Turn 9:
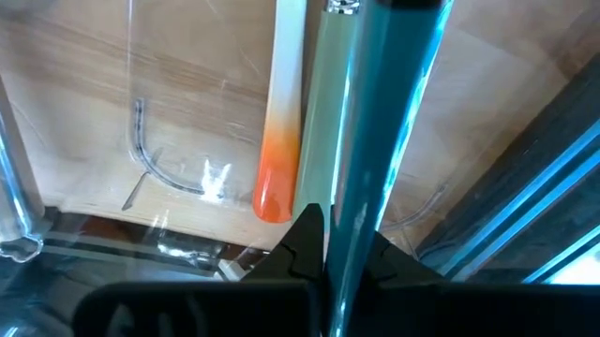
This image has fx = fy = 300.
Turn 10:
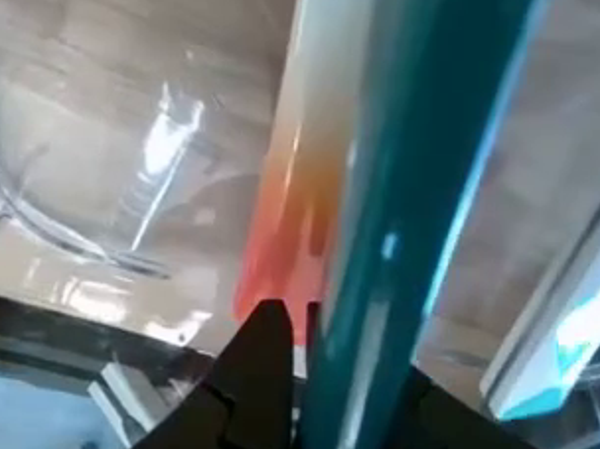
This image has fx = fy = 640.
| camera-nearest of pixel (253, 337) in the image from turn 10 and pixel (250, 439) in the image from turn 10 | Pixel (250, 439) in the image from turn 10. |
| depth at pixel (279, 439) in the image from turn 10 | 6.3 cm. |
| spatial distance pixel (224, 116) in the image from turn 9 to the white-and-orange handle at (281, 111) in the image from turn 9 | 2.3 cm. |
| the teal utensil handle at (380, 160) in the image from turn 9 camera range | 4.7 cm. |
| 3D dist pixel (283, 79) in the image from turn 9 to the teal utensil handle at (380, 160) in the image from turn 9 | 7.0 cm. |
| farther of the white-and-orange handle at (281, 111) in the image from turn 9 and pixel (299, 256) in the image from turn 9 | The white-and-orange handle at (281, 111) in the image from turn 9. |
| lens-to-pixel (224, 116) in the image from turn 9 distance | 11.8 cm. |
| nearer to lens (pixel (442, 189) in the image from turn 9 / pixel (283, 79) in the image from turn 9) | Pixel (283, 79) in the image from turn 9. |
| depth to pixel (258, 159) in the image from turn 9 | 13.2 cm. |
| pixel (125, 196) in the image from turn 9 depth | 14.0 cm. |
